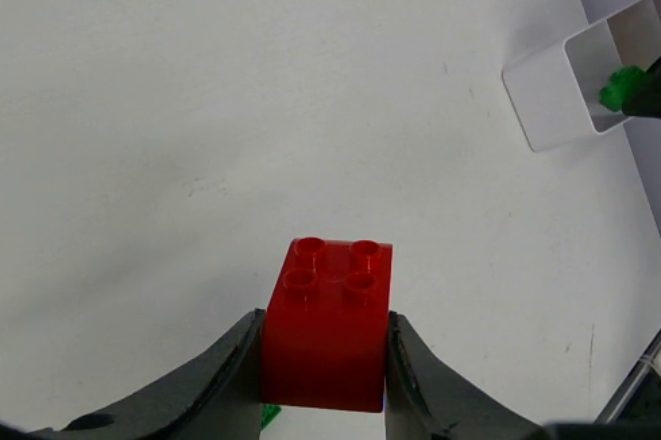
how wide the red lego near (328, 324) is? approx. 3.0 centimetres
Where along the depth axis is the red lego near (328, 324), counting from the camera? approx. 13.1 centimetres
